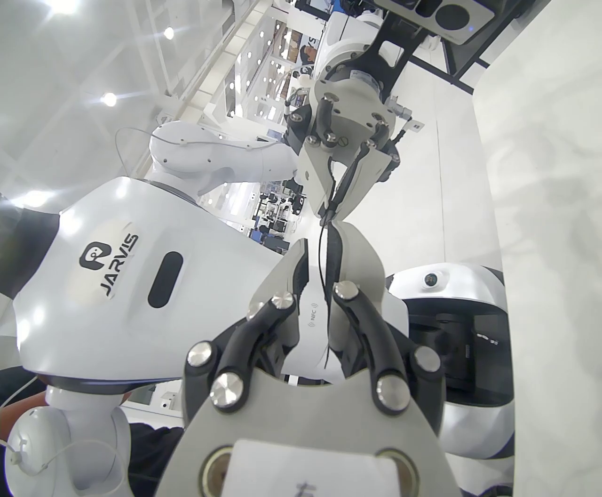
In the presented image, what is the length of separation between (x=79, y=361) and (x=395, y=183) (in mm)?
2107

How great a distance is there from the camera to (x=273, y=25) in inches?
212.58

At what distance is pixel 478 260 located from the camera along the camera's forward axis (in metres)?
1.07

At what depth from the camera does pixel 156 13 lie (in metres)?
3.31

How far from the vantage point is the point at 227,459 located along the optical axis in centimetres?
4.8

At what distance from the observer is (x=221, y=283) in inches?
12.27

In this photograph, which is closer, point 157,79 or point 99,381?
point 99,381

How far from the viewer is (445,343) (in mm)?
743

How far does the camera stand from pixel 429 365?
6.9cm

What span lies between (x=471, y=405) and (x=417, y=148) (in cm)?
174.6

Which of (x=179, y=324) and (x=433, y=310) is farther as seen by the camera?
(x=433, y=310)

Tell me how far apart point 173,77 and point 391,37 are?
19.767ft

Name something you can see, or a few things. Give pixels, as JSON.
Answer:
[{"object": "zip tie", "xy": [320, 262]}]

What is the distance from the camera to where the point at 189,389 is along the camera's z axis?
0.06 metres

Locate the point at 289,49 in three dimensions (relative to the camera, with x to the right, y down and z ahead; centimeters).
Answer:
(-61.9, -485.7, 554.8)

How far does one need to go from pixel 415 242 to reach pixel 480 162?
591 mm

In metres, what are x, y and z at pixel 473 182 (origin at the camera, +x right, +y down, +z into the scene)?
(0.890, -0.308, 1.239)

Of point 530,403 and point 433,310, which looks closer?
point 530,403
